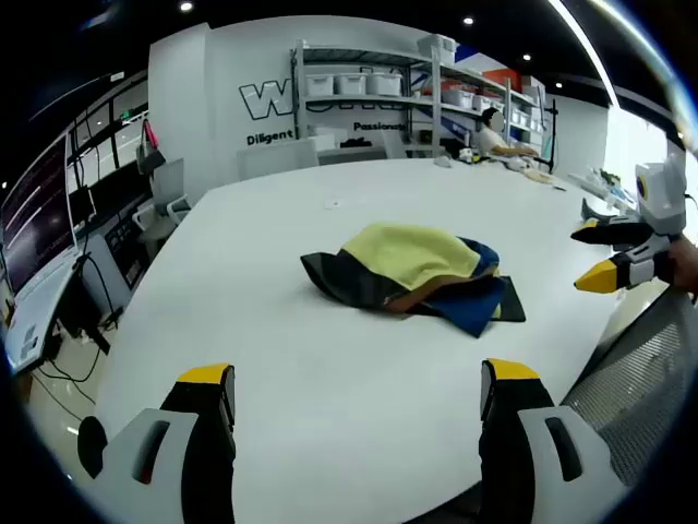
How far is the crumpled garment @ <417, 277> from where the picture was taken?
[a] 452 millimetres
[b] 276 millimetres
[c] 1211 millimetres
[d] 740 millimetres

b

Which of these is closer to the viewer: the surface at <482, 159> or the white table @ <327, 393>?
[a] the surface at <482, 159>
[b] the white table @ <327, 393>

b

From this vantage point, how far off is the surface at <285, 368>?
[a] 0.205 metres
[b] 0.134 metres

a

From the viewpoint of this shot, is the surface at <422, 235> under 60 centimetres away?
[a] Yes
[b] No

a

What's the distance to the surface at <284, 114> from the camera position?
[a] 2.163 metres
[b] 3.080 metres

a

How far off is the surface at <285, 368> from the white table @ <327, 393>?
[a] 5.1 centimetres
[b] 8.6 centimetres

a

